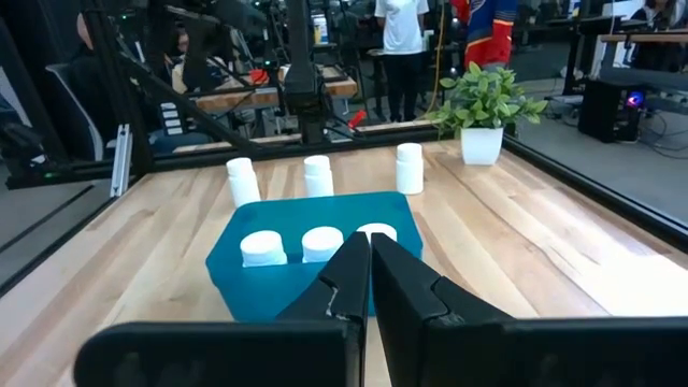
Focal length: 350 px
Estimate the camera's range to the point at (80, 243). 0.483 metres
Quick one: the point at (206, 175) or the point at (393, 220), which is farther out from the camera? the point at (206, 175)
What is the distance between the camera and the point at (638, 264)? 0.341 metres
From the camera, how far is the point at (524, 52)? 4.086 metres
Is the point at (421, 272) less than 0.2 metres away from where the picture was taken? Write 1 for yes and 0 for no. 1
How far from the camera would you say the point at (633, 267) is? 0.339 metres
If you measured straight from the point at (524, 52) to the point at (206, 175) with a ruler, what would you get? 4.471 metres
